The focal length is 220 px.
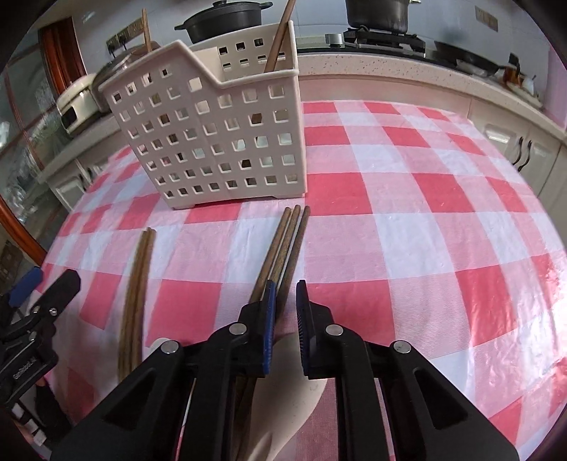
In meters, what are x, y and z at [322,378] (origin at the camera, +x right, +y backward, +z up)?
(0.014, -0.066, -0.052)

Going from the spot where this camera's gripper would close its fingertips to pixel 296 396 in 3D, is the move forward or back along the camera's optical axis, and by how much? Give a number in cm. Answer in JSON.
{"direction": "back", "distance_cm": 4.6}

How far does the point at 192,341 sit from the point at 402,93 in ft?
1.596

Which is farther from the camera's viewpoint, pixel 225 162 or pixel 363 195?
pixel 363 195

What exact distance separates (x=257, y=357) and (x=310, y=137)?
0.257 m

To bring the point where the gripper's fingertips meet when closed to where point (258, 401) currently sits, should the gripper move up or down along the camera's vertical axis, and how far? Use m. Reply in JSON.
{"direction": "down", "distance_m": 0.045}

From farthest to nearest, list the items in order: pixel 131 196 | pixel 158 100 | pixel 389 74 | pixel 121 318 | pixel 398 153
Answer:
pixel 389 74
pixel 131 196
pixel 398 153
pixel 121 318
pixel 158 100

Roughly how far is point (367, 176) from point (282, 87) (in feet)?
0.398

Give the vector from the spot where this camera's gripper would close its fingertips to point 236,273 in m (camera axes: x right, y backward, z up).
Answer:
(-0.035, -0.021, 0.009)

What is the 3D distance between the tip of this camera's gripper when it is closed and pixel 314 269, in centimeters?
2.7

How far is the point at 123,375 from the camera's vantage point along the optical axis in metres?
0.103

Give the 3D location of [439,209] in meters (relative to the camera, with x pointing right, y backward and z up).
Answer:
(0.138, -0.159, 0.023)

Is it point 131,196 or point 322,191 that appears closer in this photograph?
point 322,191

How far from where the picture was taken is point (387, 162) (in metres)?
0.207

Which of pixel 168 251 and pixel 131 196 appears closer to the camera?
pixel 168 251

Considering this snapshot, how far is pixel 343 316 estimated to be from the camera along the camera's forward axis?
12.1 cm

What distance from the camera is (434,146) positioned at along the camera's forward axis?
0.222 metres

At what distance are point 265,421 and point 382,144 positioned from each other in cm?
28.2

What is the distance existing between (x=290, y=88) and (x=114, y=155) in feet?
1.805

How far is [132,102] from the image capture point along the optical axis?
0.110 meters

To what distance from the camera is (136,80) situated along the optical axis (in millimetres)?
96

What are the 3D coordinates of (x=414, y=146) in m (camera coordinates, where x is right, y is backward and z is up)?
(0.163, -0.224, 0.110)

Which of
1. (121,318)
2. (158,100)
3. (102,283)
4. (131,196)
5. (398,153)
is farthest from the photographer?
(131,196)

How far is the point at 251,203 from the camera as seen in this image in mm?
193

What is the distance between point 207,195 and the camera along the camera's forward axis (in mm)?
188

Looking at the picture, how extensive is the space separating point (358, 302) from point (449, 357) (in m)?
0.074

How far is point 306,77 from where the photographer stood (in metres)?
0.315
